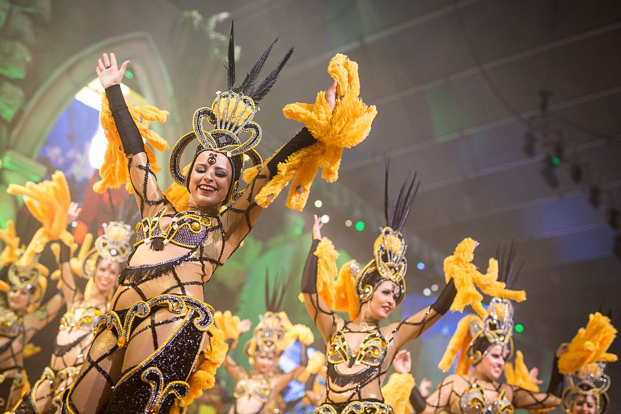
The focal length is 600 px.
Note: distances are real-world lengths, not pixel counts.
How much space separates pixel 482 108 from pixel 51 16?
16.7 feet

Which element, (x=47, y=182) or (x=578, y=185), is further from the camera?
(x=578, y=185)

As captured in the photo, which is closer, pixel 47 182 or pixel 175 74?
pixel 47 182

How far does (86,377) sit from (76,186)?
10.3ft

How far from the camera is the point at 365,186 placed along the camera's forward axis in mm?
8654

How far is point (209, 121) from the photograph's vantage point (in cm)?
270

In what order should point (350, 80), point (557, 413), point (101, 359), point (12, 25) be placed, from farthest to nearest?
point (557, 413), point (12, 25), point (350, 80), point (101, 359)

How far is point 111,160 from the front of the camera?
9.37 ft

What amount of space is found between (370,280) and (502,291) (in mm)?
953

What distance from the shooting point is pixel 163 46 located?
577 centimetres

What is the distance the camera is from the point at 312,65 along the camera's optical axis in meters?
6.65

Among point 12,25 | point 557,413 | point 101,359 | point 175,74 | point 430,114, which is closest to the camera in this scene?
point 101,359

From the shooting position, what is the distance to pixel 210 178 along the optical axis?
2.53m

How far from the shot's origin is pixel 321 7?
20.8ft

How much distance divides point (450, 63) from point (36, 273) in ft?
16.3

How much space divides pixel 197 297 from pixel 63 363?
2.15 m

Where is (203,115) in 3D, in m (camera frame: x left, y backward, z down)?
(0.48, -2.70, -0.41)

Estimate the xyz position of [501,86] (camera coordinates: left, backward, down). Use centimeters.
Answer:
(-233, -734, -147)

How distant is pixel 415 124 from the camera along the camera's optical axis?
7.85 m

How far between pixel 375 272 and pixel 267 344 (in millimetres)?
2102

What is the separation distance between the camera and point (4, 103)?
14.9 ft

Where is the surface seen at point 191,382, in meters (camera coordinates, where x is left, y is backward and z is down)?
(0.45, -2.26, 0.66)

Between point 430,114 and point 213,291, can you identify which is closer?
point 213,291
